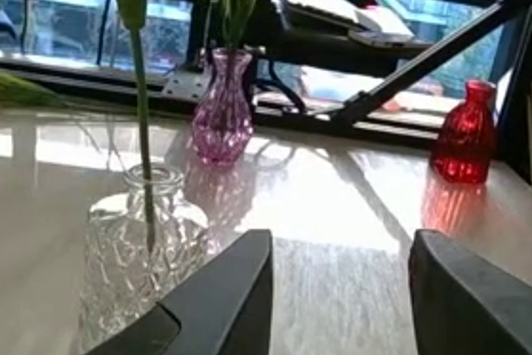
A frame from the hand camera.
How much length does the small red vase seen at 462,153 have? No need to be exact. Reply in plain English.
Looks like 12 centimeters.
Jaw opening for the small red vase seen at 462,153? No need to be exact. Reply in plain English.
Around 6 centimeters, I'd say.
Which is closer: the small red vase seen at 462,153, the purple vase seen at 225,113? Reply in plain English.
The purple vase.
